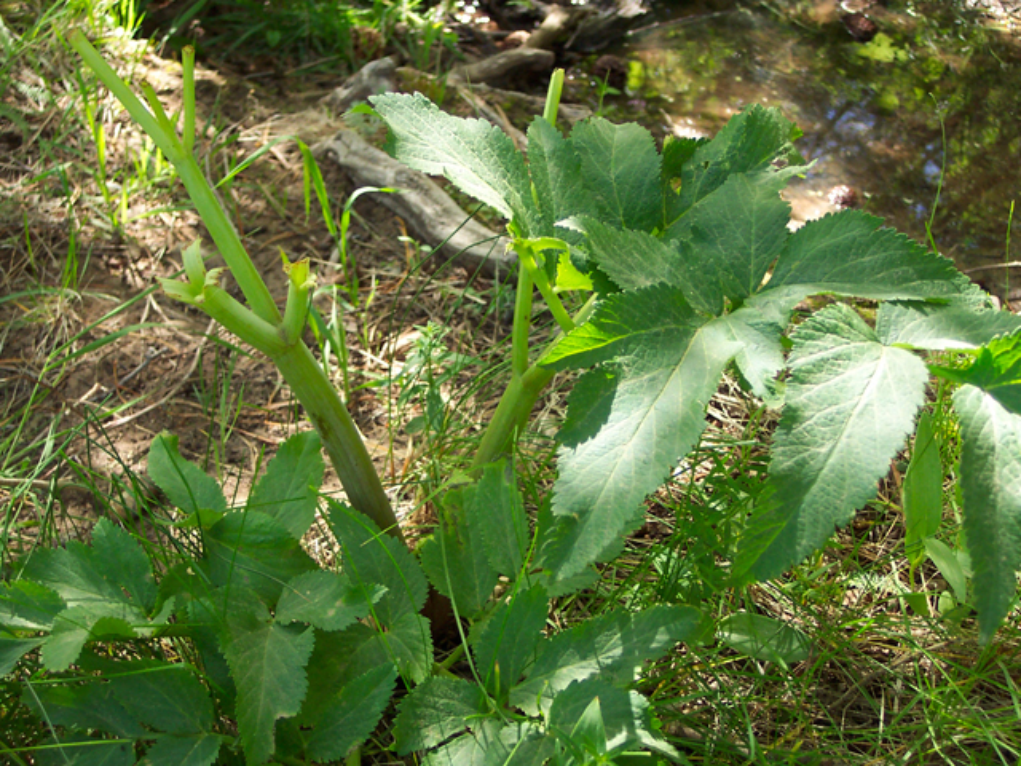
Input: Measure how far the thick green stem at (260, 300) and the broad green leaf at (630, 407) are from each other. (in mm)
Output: 295 mm
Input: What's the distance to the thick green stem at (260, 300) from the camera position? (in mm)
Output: 766 mm
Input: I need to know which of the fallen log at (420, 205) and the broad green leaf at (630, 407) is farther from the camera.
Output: The fallen log
